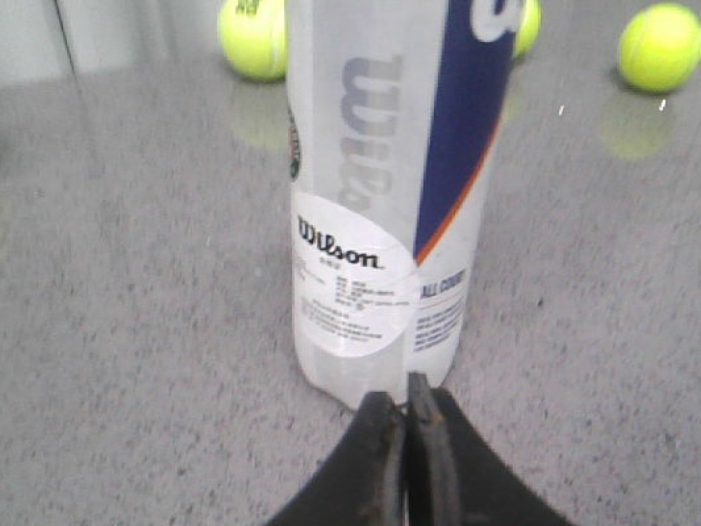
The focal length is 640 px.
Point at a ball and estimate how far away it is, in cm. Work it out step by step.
Position in the image: (660, 45)
Endpoints: (623, 34), (699, 60)
Size in the image = √((699 − 623)² + (60 − 34)²) = 80 px
Physical size ≈ 6.5 cm
Distance = focal length × physical size ÷ size in the image = 640 × 6.5 ÷ 80 = 52.0 cm
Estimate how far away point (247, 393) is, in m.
0.290
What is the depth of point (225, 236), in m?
0.380
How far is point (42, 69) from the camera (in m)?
0.514
